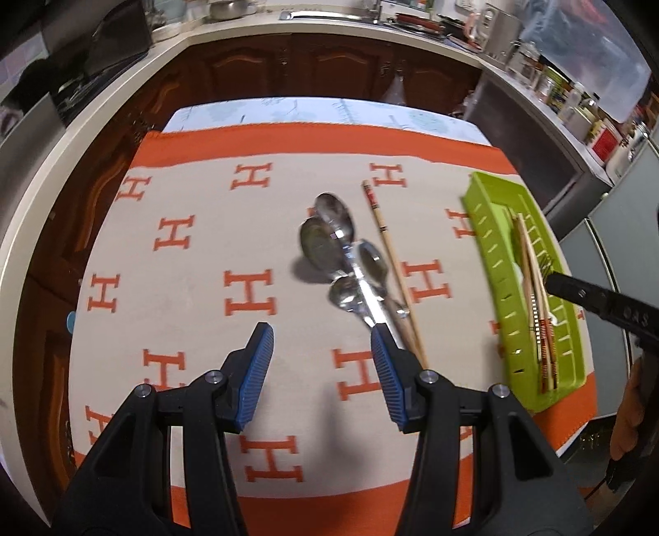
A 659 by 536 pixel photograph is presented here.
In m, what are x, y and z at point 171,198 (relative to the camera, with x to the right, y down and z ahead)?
(-0.184, -0.075, 0.267)

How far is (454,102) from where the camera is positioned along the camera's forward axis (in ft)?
2.694

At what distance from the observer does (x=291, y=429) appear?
0.167 metres

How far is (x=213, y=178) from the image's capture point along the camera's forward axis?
0.287m

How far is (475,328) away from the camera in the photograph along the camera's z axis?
0.725 feet

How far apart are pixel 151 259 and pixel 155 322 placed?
7.0 centimetres

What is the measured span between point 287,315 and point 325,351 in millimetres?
44

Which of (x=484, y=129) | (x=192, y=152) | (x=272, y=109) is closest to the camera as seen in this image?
(x=192, y=152)

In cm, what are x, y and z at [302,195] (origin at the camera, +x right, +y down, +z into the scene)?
(-2.2, -7.2, 28.2)

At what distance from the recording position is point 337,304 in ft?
0.731

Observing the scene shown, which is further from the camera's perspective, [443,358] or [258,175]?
[258,175]

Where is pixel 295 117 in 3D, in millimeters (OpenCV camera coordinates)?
(-46, -236, 377)

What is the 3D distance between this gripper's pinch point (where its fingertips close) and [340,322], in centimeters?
8.9

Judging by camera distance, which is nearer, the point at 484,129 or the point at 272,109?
the point at 272,109

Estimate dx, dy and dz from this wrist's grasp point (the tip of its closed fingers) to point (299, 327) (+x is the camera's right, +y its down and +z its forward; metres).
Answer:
(-0.019, 0.023, 0.079)

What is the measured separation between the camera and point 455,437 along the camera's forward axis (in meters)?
0.049

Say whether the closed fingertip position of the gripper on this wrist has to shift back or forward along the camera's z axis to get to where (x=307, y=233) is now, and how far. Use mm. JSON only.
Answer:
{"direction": "forward", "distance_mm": 73}

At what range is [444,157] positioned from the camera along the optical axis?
358 mm

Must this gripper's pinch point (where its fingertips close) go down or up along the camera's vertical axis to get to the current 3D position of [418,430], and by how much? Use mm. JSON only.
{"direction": "down", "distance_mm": 21}

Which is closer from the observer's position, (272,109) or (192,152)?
(192,152)

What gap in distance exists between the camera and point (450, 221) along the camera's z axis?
0.288 metres

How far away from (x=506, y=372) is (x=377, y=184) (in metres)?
0.269

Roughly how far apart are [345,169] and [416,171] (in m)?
0.105

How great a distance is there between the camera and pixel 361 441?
166 millimetres

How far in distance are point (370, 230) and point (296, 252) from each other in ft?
0.270

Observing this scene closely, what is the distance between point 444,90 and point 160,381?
1.184 m

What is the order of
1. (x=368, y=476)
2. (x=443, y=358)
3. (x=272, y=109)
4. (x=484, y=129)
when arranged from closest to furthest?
(x=368, y=476)
(x=443, y=358)
(x=272, y=109)
(x=484, y=129)
